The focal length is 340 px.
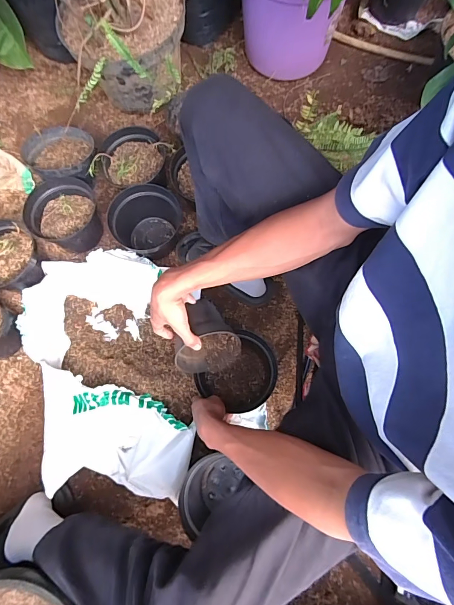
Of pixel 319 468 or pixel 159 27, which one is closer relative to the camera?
pixel 319 468

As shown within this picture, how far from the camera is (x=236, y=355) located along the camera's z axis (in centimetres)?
64.5

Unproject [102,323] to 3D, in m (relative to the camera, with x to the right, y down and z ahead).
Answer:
(-0.308, 0.053, 0.856)

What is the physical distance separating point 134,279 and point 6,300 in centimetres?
33.5

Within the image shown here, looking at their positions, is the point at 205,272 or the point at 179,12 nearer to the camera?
the point at 205,272

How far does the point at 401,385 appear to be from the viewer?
1.156 feet

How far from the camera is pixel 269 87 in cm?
103.8

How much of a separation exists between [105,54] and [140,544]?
105.2 centimetres

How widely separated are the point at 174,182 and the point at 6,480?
791mm

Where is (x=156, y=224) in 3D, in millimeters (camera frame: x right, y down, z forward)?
(-191, -209, 927)

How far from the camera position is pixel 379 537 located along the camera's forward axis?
0.288 metres

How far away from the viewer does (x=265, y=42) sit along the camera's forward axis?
0.937m

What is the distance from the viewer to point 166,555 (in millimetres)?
458

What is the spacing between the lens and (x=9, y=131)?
3.322 feet

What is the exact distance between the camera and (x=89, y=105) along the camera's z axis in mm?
1046

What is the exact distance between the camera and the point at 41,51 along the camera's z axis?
1.060 m

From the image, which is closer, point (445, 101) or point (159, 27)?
point (445, 101)

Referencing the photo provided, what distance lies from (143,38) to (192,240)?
1.696ft

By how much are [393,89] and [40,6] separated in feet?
3.274

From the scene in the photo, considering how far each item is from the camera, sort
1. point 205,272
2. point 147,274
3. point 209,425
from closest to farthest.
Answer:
point 205,272, point 209,425, point 147,274

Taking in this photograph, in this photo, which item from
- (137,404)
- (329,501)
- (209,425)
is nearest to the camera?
(329,501)

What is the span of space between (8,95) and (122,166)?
0.541 meters

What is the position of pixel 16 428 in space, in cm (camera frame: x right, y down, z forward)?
(-48.7, 29.1, 79.7)
